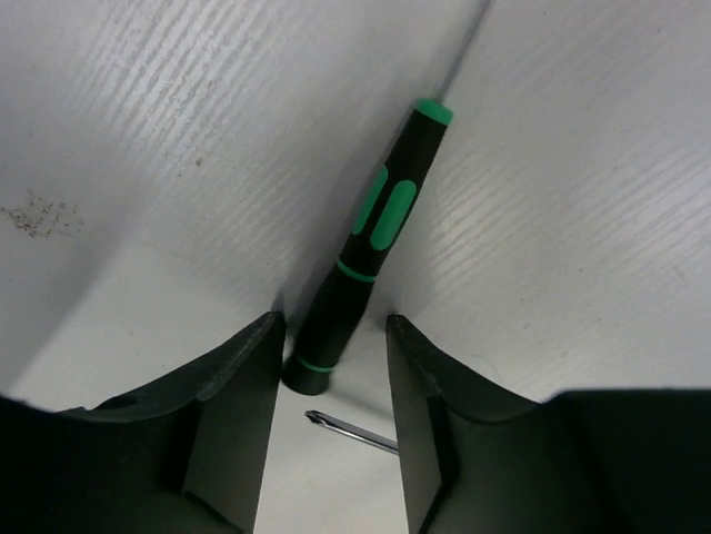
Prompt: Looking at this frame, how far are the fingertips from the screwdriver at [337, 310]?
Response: ~1.3 cm.

